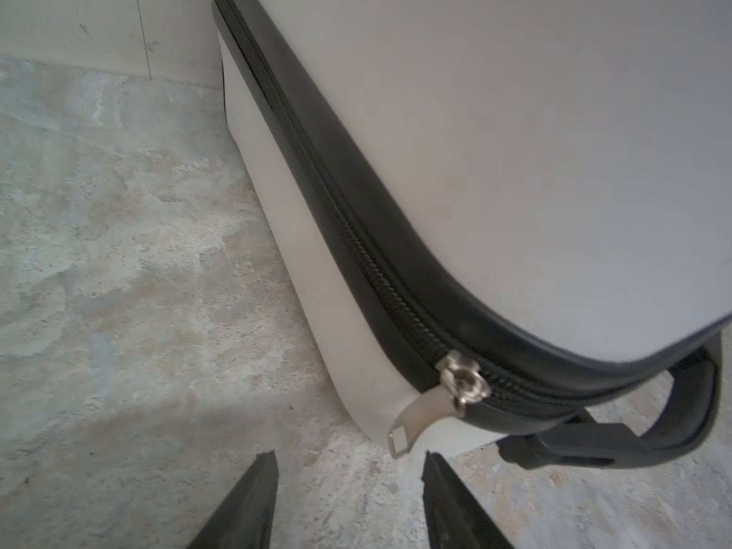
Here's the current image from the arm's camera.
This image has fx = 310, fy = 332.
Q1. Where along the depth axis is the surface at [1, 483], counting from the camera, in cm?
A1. around 11.1 cm

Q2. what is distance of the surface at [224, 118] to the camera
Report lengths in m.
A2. around 0.326 m

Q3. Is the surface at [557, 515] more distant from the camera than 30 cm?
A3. no

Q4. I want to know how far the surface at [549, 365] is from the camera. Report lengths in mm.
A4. around 66 mm

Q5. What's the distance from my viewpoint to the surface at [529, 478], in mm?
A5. around 189 mm

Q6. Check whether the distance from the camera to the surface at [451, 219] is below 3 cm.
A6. no

